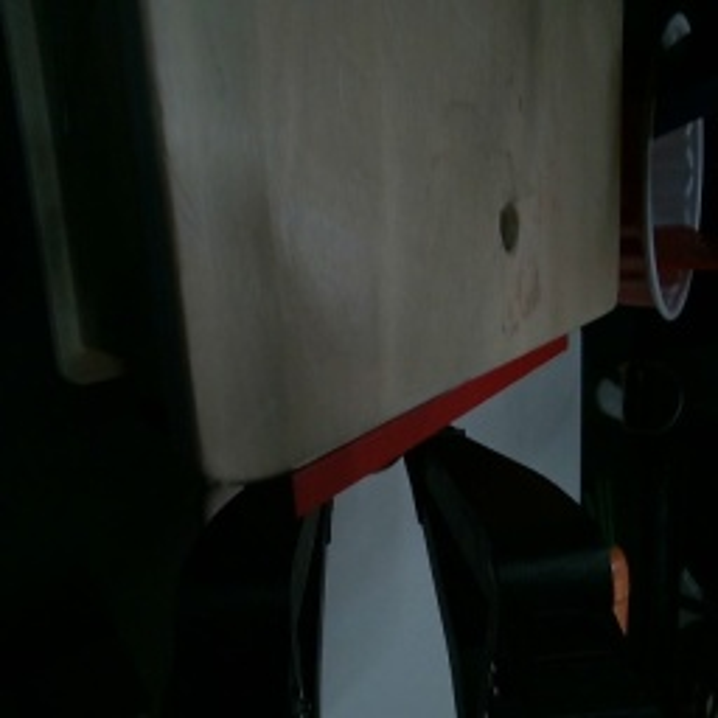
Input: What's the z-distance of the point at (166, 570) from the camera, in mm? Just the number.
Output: 168
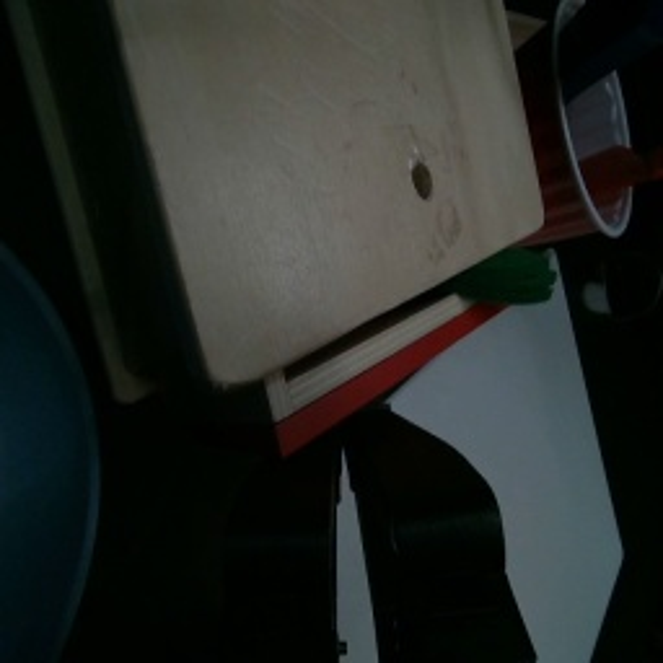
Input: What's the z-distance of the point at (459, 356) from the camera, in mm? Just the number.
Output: 314
